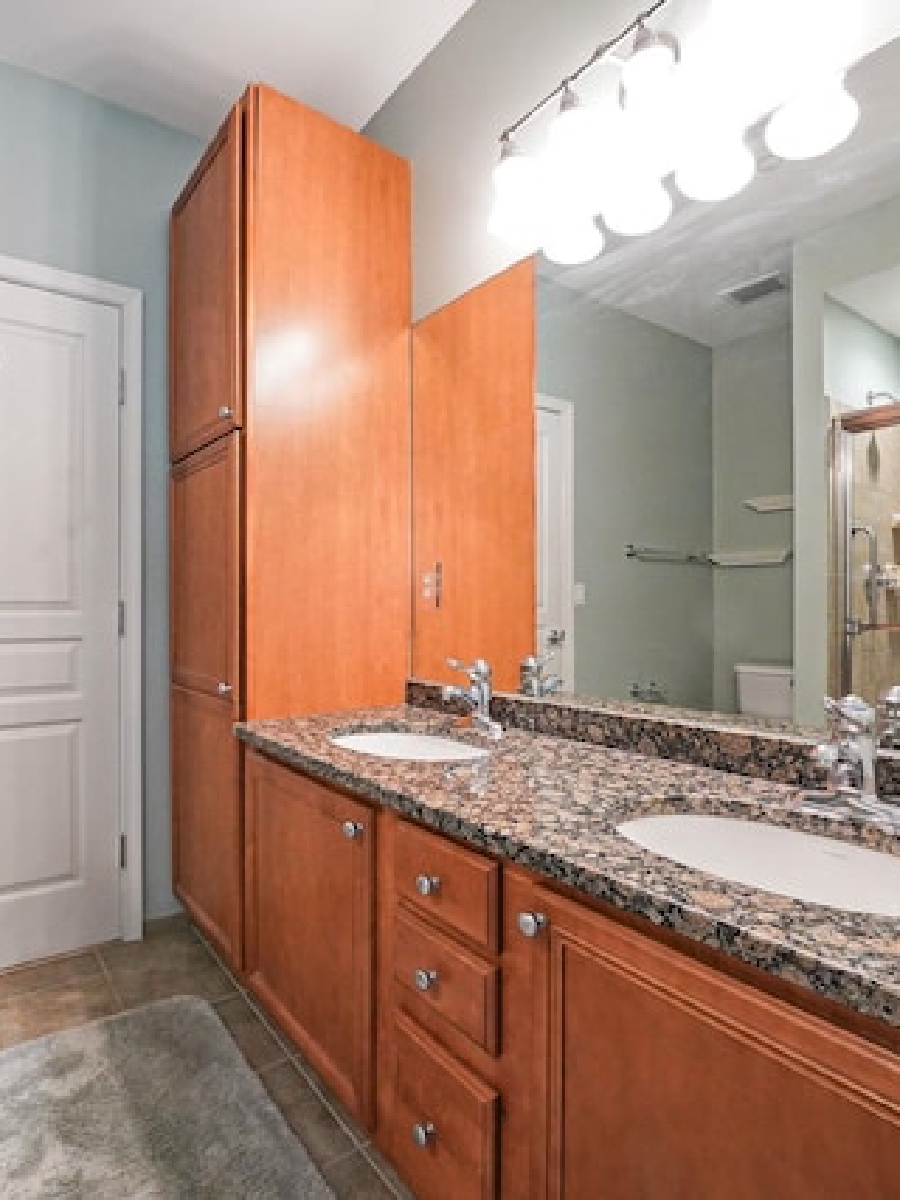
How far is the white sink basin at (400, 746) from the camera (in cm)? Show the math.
Opposite edges: (330, 741), (488, 752)
True size ≈ 38.9 cm
Size in the image = √((488 − 330)² + (752 − 741)²) = 158 px
Focal length ≈ 660 px
Distance = focal length × true size / size in the image = 660 × 38.9 / 158 = 162.5 cm
